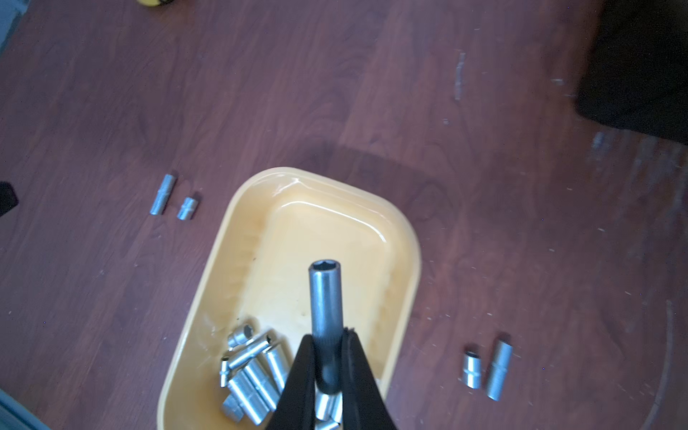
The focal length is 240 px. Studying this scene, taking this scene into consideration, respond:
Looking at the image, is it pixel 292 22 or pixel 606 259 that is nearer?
pixel 606 259

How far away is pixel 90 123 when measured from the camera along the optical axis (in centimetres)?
30.5

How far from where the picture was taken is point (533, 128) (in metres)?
0.247

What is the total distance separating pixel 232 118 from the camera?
0.286 metres

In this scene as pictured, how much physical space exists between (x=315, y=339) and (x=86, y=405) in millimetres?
357

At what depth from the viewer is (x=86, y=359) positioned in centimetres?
27.1

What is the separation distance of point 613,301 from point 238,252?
35.0 cm

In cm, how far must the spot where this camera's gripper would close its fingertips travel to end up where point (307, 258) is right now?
16.1

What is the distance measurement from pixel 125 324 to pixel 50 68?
334 mm

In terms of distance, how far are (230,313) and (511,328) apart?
275 mm

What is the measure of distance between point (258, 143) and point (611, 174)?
0.361 meters

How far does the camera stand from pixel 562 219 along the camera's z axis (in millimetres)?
233

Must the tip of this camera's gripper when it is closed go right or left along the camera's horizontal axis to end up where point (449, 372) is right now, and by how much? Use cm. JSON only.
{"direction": "right", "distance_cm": 10.9}

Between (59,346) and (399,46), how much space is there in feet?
1.656

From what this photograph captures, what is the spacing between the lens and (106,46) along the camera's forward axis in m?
0.316

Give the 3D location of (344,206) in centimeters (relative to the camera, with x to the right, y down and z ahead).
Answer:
(1.1, -0.5, 24.2)

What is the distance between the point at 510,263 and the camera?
0.234 m

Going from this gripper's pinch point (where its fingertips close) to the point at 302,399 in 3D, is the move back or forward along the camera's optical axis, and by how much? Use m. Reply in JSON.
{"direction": "back", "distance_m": 0.031}

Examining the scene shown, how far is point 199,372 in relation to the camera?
227 mm

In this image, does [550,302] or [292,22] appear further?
[292,22]

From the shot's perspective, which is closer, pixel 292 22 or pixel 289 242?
pixel 289 242

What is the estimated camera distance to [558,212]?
0.234m

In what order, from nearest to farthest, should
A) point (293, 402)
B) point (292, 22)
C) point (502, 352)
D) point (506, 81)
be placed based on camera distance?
point (293, 402) < point (502, 352) < point (506, 81) < point (292, 22)

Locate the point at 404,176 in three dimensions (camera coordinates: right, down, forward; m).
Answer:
(0.075, -0.035, 0.257)

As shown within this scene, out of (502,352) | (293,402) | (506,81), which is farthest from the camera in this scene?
(506,81)

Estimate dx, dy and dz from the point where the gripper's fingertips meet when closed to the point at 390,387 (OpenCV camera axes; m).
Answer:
(0.054, 0.108, 0.138)

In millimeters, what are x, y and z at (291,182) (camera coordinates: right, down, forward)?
(-39, -25, 220)
